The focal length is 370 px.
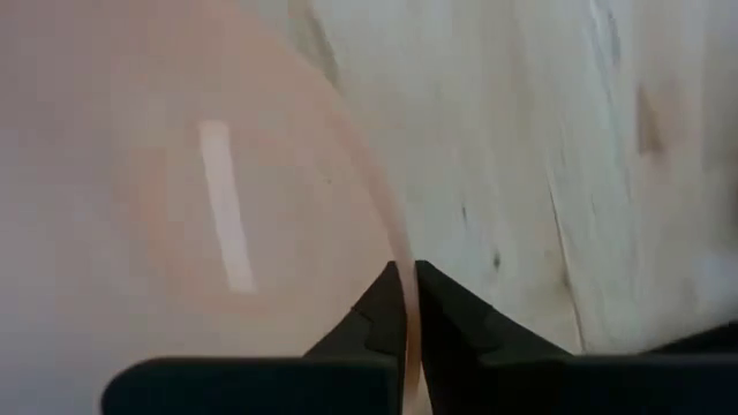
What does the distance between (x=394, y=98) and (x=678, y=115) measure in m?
0.158

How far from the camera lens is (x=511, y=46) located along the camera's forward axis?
0.183 metres

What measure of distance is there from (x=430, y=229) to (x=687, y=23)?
0.166 metres

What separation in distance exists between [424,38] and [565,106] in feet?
0.274

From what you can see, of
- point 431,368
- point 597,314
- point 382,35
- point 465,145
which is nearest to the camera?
point 431,368

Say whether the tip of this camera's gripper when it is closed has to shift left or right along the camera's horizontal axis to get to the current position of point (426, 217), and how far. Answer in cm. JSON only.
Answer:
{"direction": "right", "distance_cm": 2.0}

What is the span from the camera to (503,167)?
0.675 feet

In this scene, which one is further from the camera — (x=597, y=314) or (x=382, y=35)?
(x=597, y=314)

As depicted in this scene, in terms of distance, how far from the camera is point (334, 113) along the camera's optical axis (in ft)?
0.605

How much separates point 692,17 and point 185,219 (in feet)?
0.893

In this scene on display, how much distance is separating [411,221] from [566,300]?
12.1cm

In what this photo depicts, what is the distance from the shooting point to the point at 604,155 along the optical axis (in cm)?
20.8

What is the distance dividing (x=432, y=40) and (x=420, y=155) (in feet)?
0.184

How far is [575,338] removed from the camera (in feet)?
0.837

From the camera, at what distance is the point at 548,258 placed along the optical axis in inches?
9.04

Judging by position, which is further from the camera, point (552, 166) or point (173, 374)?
point (552, 166)

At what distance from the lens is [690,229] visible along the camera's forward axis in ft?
0.758

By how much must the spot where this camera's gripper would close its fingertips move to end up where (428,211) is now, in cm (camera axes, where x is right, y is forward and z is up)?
(2.2, 10.2, 1.8)

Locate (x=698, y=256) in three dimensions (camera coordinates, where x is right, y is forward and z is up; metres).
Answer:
(0.211, 0.239, -0.030)

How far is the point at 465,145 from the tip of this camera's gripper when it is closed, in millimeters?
112

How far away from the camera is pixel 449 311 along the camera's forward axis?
0.239ft

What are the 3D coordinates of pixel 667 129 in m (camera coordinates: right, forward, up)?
(0.164, 0.206, 0.045)

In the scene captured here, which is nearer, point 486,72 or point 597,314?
point 486,72

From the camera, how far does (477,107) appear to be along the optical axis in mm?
193

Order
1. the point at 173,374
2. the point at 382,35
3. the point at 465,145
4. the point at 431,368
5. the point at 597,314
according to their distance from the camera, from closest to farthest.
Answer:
the point at 173,374, the point at 431,368, the point at 382,35, the point at 465,145, the point at 597,314

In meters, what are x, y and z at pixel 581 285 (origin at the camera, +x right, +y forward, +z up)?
(0.135, 0.239, -0.048)

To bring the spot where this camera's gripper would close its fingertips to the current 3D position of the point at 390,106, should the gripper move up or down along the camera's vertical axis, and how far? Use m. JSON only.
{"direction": "up", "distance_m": 0.071}
